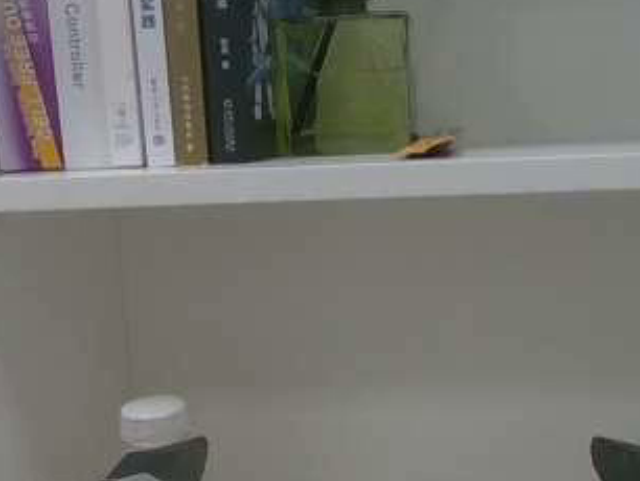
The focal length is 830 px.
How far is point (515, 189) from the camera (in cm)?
42.0
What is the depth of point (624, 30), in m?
0.629
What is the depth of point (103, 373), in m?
0.654
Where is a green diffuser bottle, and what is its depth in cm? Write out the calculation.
Position in the image: (344, 59)
Edge pixels: (276, 65), (409, 59)
Apparent size = √((409 - 276)² + (65 - 59)²) = 133 px
True size ≈ 8.7 cm
Depth = focal length × true size / apparent size = 830 × 8.7 / 133 = 54.3 cm
